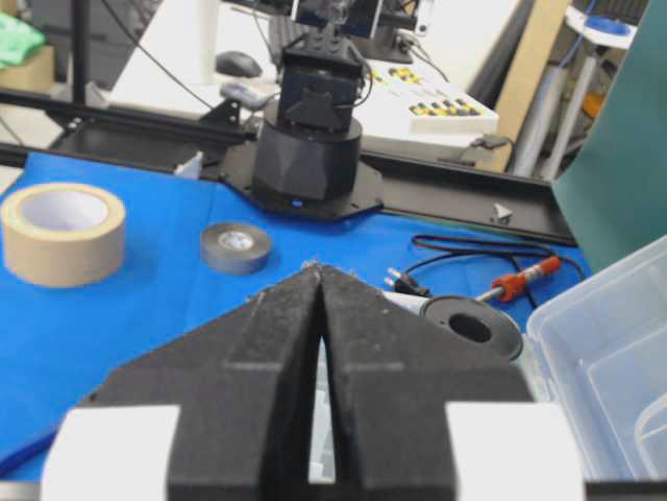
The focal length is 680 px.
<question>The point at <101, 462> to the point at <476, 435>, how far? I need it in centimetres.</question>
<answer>4.3</answer>
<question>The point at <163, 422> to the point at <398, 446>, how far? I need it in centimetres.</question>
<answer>2.8</answer>
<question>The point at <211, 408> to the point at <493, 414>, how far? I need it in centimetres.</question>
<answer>3.4</answer>
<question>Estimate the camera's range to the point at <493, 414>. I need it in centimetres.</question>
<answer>8.0</answer>
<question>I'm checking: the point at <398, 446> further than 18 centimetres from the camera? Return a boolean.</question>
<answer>false</answer>
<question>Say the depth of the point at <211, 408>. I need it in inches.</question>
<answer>3.2</answer>
